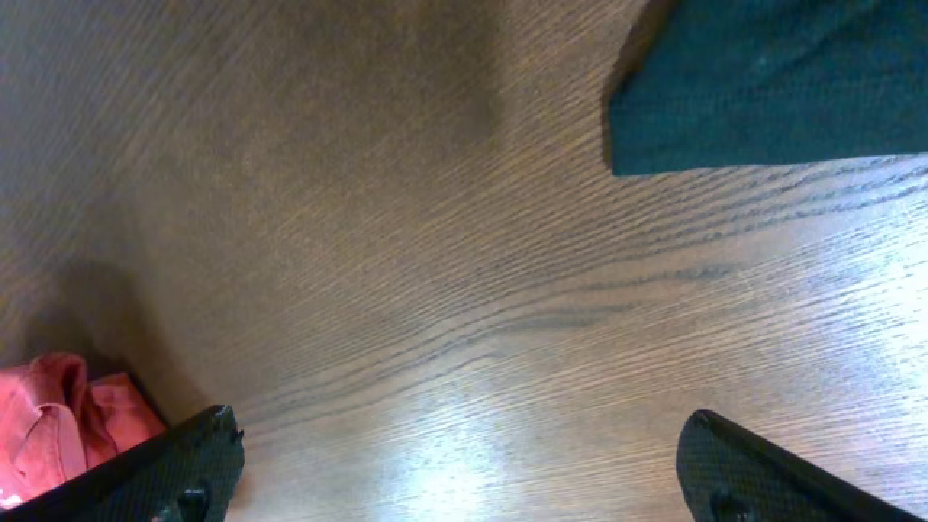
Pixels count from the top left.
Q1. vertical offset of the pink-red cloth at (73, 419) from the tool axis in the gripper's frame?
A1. 14.6 cm down

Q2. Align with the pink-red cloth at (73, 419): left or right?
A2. left

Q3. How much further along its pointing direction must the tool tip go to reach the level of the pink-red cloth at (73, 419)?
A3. about 15.5 cm

